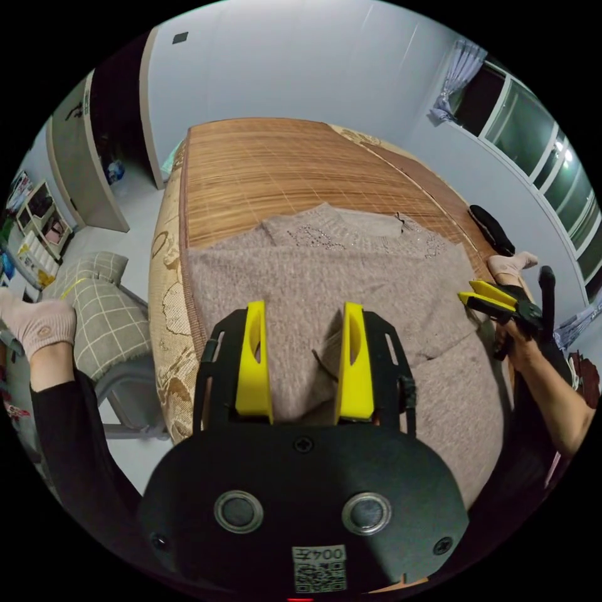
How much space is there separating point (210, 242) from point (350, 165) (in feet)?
1.861

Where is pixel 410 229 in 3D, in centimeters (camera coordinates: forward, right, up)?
(36.2, 26.1, 18.7)

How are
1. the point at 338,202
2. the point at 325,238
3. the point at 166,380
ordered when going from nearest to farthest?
the point at 166,380
the point at 325,238
the point at 338,202

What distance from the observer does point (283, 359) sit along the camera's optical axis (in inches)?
6.96

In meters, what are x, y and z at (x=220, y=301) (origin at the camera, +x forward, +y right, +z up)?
(0.181, -0.090, 0.005)

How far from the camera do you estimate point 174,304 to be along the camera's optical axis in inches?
7.36

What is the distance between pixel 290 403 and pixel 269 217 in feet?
0.916

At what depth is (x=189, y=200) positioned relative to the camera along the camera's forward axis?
0.866 feet

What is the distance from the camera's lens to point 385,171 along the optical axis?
553 mm

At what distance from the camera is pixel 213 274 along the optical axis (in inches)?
7.61

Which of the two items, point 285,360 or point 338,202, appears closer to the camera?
point 285,360

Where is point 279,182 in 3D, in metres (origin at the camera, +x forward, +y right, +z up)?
(0.341, -0.054, 0.281)

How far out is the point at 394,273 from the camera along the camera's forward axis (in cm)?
27.2

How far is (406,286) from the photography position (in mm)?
265

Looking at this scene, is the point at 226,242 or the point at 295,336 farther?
the point at 226,242

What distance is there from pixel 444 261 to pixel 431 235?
0.097 metres

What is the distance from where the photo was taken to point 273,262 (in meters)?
0.220

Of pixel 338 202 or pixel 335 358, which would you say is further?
pixel 338 202

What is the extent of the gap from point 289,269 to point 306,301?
0.049 metres

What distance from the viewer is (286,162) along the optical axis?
0.403 m

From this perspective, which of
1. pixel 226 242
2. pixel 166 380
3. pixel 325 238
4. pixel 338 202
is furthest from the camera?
pixel 338 202

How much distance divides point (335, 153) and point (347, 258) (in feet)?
1.956

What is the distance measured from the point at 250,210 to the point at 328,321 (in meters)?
0.234
